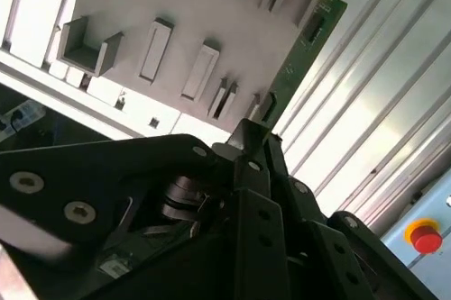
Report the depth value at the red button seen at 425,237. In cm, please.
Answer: Close to 37.1 cm.
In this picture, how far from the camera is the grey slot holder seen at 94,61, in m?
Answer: About 0.321 m.
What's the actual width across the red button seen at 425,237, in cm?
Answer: I'd estimate 3.1 cm.
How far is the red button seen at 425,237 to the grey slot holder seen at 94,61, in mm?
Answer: I'd say 371 mm.
